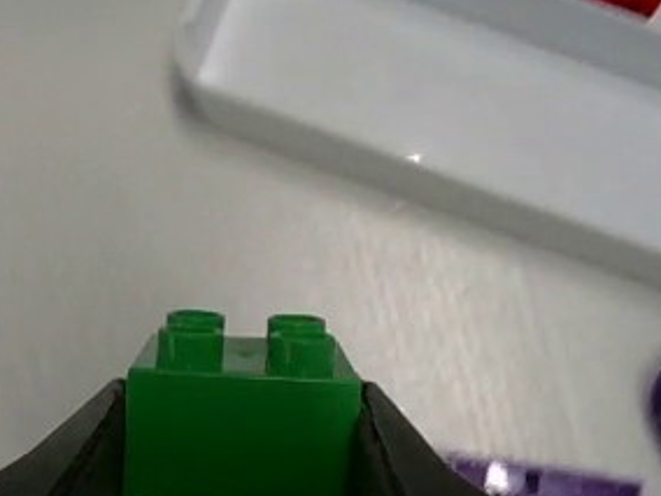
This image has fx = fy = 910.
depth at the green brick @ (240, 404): 12 centimetres
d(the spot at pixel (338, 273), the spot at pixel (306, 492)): 21 centimetres
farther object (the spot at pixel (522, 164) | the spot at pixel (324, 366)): the spot at pixel (522, 164)
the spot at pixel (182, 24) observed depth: 30 centimetres
